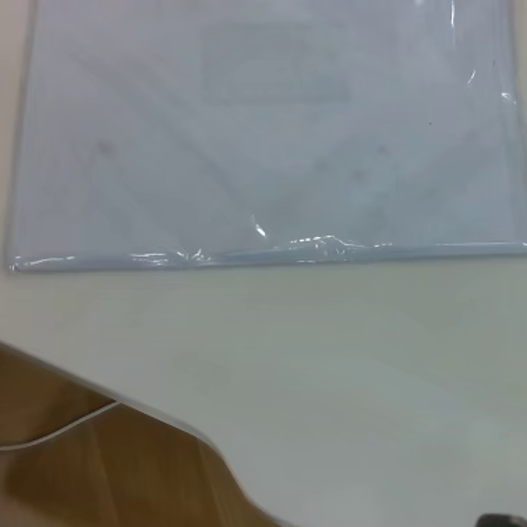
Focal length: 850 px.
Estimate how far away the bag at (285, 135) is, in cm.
53.3
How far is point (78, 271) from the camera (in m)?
0.50
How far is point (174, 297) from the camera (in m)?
0.49
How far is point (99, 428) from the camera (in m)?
1.35
